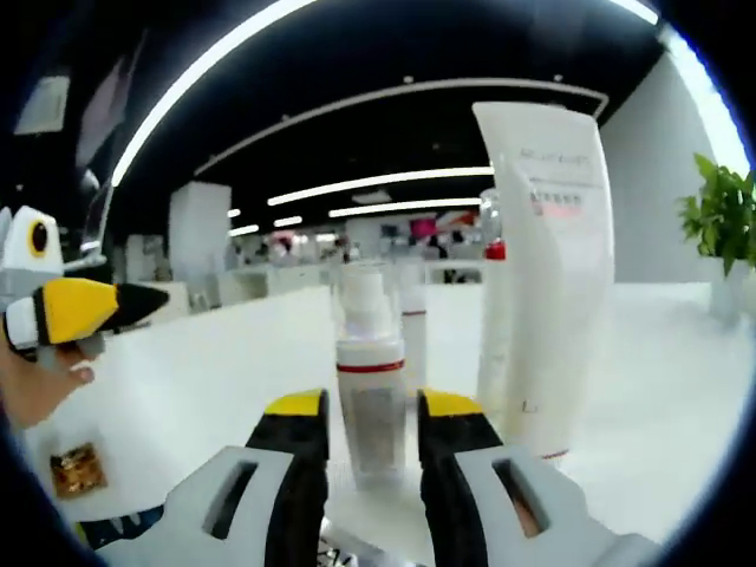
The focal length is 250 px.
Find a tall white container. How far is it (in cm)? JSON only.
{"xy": [369, 345], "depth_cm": 9.1}
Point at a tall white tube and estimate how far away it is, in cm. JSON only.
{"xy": [545, 148], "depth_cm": 6.7}
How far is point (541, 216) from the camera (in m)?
0.070
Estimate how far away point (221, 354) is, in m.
0.309
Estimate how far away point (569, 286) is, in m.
0.068
